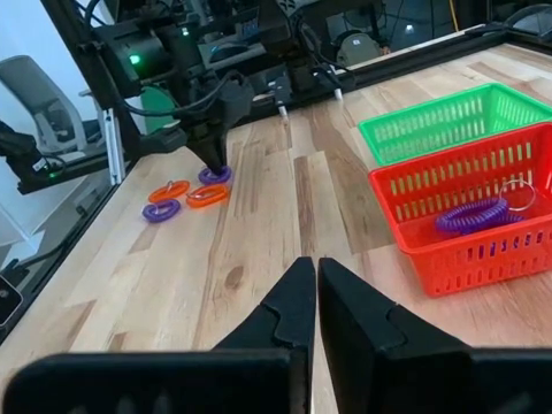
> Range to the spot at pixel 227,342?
6.0 centimeters
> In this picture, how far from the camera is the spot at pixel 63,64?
277.2 centimeters
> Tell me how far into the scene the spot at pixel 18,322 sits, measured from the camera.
40.4 centimeters
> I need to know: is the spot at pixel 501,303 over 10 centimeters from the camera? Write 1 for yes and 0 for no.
1
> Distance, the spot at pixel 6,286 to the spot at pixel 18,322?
4.5 centimeters
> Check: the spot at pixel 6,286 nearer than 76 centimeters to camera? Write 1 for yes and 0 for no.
1
